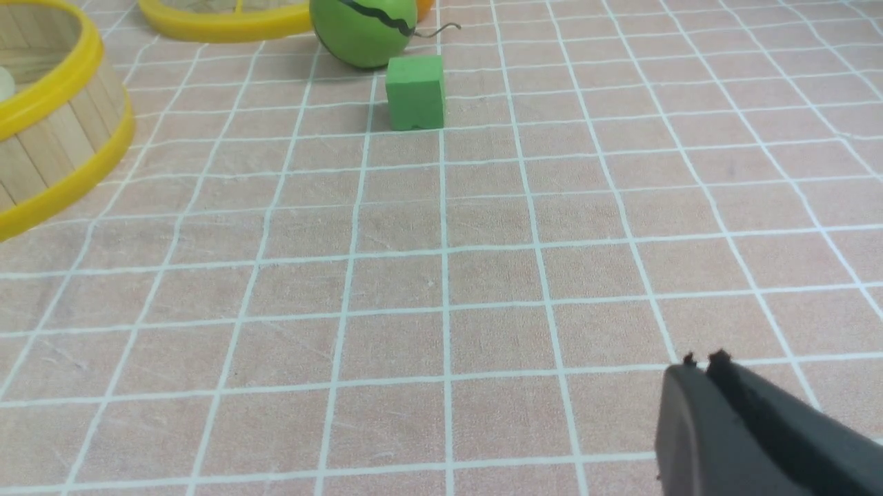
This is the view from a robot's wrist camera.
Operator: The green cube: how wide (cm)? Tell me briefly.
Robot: The true width of the green cube is 3.7 centimeters.
